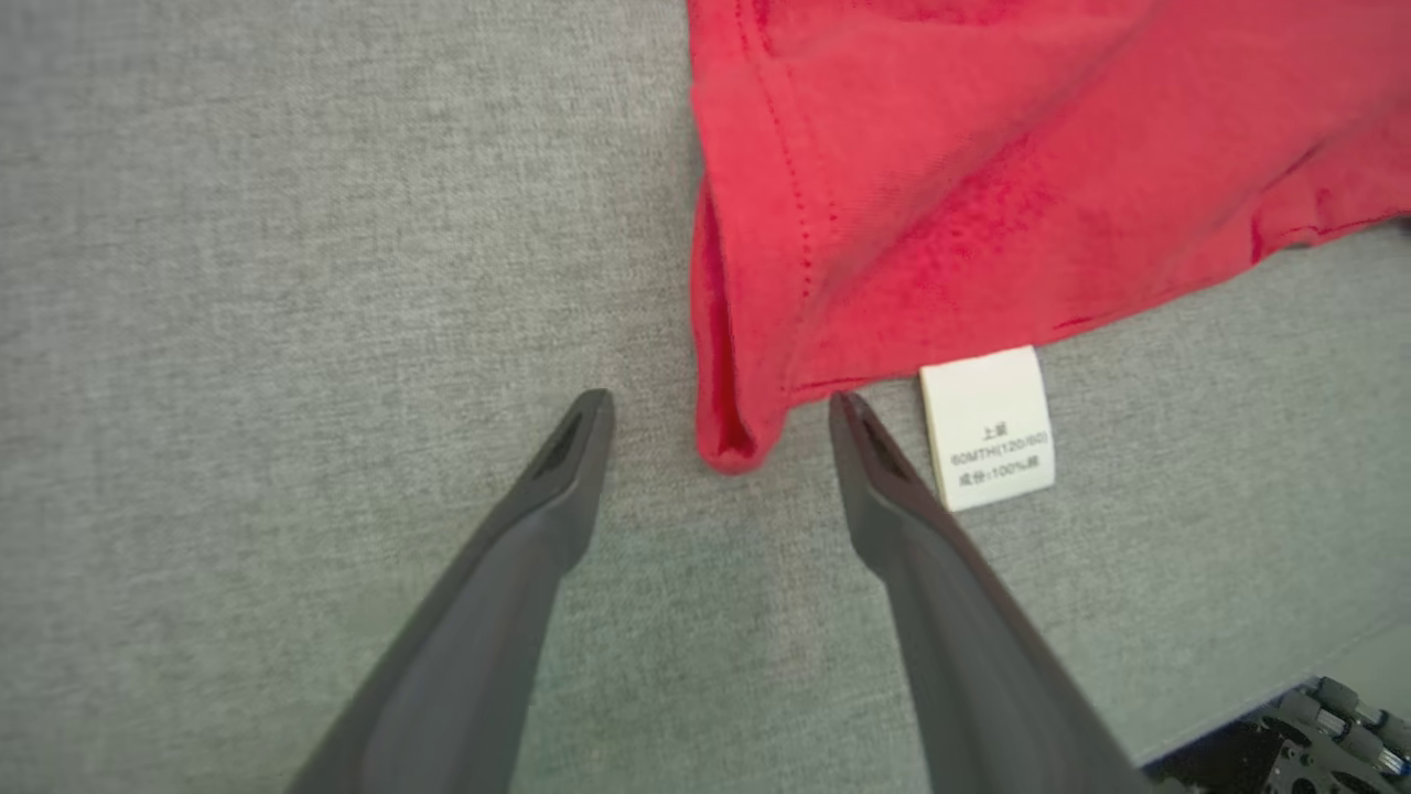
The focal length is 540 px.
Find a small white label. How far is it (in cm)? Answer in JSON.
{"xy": [988, 427], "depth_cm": 11.6}
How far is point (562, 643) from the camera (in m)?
0.099
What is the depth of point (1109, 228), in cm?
12.3
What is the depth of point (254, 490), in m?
0.093
